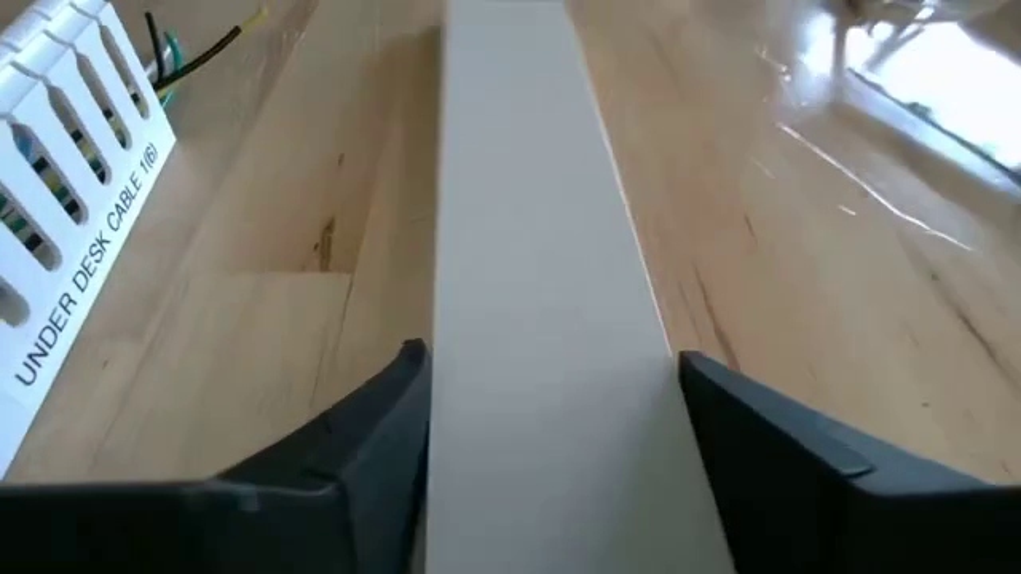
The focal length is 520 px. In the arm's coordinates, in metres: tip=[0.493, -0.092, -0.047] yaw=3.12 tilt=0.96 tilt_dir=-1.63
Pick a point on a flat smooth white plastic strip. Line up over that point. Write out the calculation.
Flat smooth white plastic strip: at (535, 271)
Where the gripper would land: (560, 376)
Offset right in the image: about -0.004 m
Offset up in the image: about 0.023 m
Image right, in the arm's axes = (cos(yaw), sin(yaw)) = (cos(3.12), sin(3.12)) = (-1.000, 0.022)
Image up, in the arm's axes = (-sin(yaw), cos(yaw)) = (-0.022, -1.000)
Move = offset right * image right + offset up * image up = -0.004 * (-1.000, 0.022) + 0.023 * (-0.022, -1.000) = (0.003, -0.023) m
New position = tip + move = (0.493, -0.092) + (0.003, -0.023) = (0.496, -0.115) m
Distance to move = sqrt(0.003^2 + (-0.023)^2) = 0.023 m
Lined up before the move (within 0.02 m)? 0.023 >= 0.02, so no
